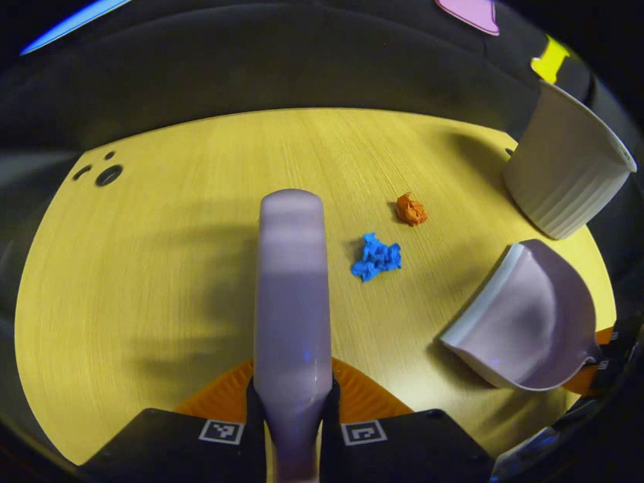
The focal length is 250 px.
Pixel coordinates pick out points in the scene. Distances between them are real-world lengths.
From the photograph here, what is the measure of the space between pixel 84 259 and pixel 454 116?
76.2cm

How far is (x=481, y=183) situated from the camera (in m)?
0.337

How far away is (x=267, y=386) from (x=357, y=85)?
48.9cm

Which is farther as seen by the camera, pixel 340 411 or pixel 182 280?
pixel 182 280

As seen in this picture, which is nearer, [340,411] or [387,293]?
[340,411]

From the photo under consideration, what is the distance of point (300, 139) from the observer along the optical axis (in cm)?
33.7

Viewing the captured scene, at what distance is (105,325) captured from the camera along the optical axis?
156 mm

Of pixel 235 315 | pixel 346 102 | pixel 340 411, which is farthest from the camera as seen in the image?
pixel 346 102

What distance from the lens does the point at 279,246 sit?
0.415 feet

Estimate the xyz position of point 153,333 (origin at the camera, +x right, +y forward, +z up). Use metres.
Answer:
(-0.145, 0.165, -0.092)

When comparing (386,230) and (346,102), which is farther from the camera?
(346,102)

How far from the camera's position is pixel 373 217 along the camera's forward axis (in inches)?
10.48

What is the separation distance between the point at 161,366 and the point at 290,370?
14.2 centimetres

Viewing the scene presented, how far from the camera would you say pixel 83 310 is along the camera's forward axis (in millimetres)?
157

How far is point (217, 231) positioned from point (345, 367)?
188 millimetres

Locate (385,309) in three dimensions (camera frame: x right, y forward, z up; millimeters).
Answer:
(59, 209, -68)

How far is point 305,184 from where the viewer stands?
0.282 metres

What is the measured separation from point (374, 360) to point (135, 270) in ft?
0.815

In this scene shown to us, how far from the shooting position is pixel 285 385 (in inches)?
3.65

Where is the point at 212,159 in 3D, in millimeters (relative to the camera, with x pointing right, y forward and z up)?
(-146, 295, 130)

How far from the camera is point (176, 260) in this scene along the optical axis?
208 mm

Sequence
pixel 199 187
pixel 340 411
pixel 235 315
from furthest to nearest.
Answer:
pixel 199 187
pixel 235 315
pixel 340 411

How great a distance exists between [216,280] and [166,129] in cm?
35.1
